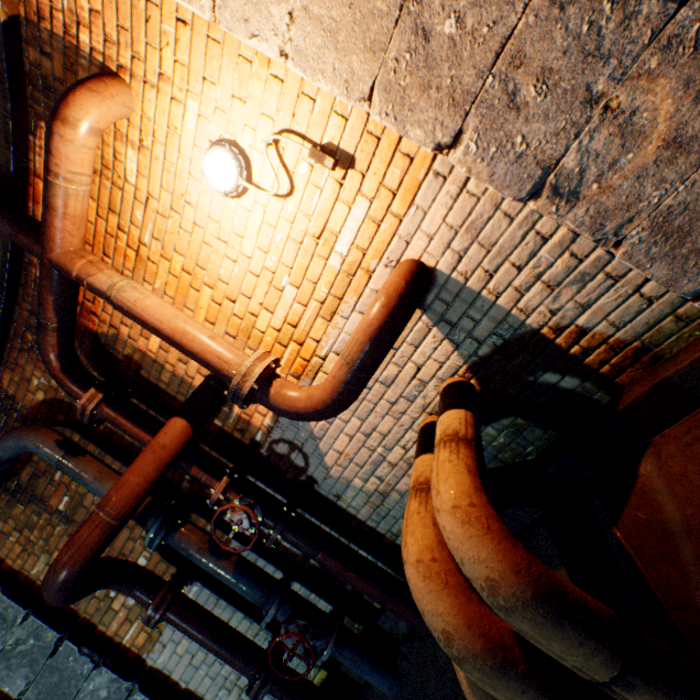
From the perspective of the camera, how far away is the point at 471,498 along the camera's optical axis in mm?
1254

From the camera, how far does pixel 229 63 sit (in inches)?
69.0

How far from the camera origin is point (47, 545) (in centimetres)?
335

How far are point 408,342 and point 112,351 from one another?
2430 mm

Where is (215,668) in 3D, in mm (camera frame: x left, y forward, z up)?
(1248, 3259, -2950)

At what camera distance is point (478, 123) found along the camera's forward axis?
1343mm

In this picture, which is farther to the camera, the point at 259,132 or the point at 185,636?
the point at 185,636

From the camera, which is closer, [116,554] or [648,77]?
[648,77]

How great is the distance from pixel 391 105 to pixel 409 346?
48.5 inches

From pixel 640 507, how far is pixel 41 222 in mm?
3822

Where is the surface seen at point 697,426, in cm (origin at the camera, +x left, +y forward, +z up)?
(-161, 163, -35)

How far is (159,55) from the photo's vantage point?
6.11 feet

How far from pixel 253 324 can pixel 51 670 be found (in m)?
3.68

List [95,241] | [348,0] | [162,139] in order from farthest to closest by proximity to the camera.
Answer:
[95,241]
[162,139]
[348,0]

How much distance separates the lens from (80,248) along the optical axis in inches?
88.9

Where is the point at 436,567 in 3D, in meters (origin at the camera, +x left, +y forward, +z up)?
(-0.33, 1.35, -0.83)

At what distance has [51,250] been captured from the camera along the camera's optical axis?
7.13 ft

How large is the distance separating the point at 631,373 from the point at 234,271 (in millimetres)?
2352

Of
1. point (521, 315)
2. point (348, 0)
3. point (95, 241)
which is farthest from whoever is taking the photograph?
point (95, 241)

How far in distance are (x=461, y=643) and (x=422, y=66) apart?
6.78 feet

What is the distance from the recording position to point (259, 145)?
6.27ft

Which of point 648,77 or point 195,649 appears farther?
point 195,649

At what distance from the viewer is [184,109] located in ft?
6.43
